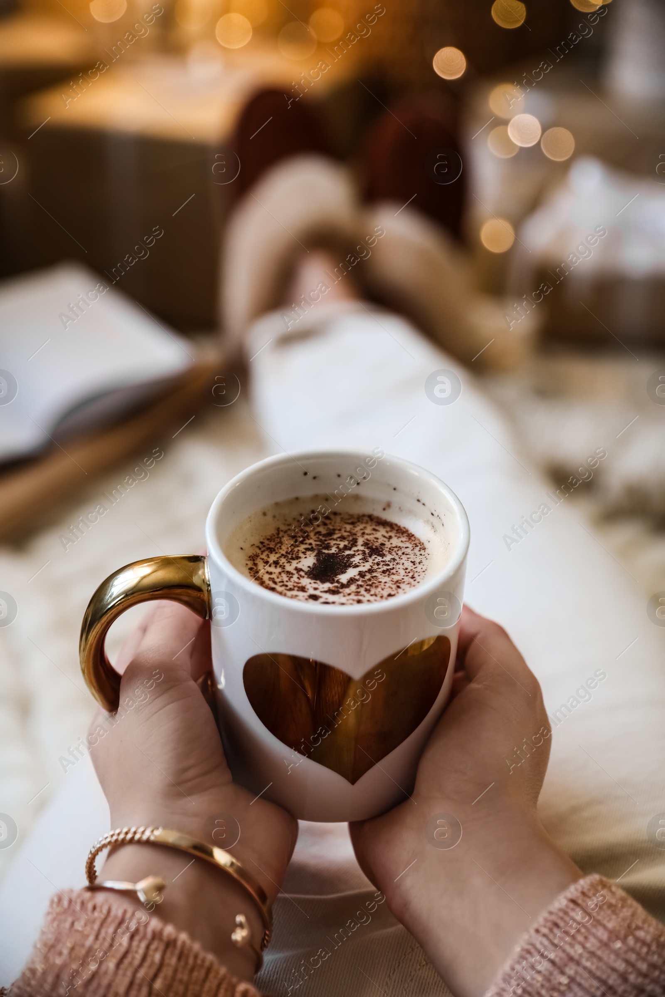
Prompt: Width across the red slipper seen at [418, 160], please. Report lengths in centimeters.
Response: roughly 8.2 centimetres

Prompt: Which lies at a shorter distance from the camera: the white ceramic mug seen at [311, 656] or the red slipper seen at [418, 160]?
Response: the white ceramic mug

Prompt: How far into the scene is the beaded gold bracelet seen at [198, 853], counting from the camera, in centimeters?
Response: roughly 32.0 centimetres

